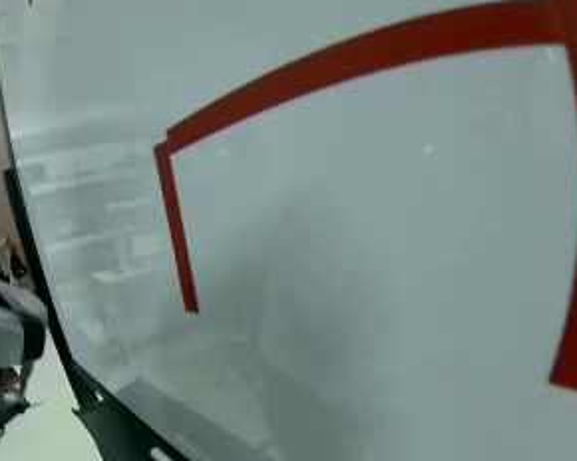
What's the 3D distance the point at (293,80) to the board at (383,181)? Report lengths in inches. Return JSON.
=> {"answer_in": 1.5}
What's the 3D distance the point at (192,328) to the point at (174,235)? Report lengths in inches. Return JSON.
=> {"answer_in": 1.9}
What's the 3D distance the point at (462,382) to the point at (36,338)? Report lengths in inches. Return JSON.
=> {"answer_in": 6.5}
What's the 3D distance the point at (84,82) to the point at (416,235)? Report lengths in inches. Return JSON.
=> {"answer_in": 7.8}
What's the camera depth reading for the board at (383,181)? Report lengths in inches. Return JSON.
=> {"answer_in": 3.3}
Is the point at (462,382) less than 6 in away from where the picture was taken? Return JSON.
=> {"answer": true}
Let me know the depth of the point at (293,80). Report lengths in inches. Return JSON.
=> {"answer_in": 3.6}
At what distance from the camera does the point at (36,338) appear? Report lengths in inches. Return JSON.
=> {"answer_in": 3.9}
